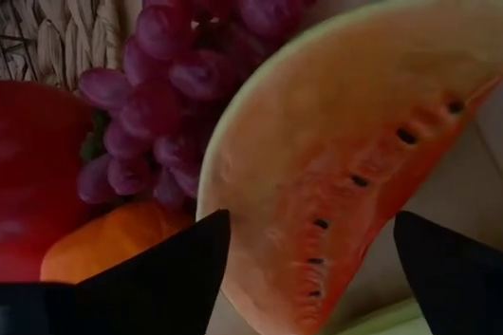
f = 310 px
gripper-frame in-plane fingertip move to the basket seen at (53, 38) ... 0.149 m to the left / 0.069 m up
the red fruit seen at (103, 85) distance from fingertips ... 0.100 m
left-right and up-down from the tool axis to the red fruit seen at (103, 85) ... 0.084 m to the left / 0.047 m up
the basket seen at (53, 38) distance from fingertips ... 0.191 m
